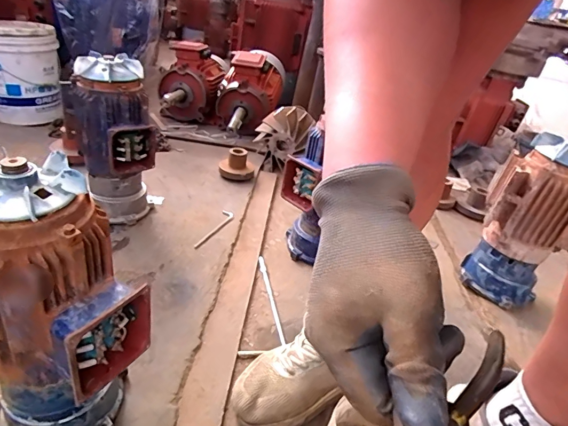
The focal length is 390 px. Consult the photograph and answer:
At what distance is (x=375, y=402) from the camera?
222mm

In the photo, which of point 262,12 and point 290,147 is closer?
point 290,147

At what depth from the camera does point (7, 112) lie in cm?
163.6

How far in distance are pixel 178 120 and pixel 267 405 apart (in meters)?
1.534

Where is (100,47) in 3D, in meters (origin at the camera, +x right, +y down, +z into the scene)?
(-0.964, -0.867, 2.002)

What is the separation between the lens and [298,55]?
7.319 feet

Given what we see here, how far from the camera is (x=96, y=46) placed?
199.0 cm

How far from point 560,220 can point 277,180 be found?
812 mm

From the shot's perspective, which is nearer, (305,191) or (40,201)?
(40,201)

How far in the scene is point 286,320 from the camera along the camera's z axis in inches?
32.17

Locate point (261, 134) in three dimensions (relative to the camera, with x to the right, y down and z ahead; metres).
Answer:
(-0.088, -0.304, 1.522)

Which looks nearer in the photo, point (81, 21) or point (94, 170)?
point (94, 170)

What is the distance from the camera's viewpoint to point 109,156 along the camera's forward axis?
868 mm

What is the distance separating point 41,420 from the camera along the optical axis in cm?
48.1

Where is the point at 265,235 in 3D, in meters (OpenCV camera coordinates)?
(-0.053, 0.062, 1.095)

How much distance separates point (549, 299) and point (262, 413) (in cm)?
103.1

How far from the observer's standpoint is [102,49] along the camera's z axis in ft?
6.637

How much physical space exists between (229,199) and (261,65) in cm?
76.6

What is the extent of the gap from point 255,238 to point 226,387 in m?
0.465

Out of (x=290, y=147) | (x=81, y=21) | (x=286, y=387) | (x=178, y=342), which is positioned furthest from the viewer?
(x=81, y=21)

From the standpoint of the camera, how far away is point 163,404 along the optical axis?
600 millimetres

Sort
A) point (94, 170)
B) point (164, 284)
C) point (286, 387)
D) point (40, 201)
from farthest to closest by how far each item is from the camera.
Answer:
point (94, 170)
point (164, 284)
point (286, 387)
point (40, 201)

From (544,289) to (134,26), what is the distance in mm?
2117
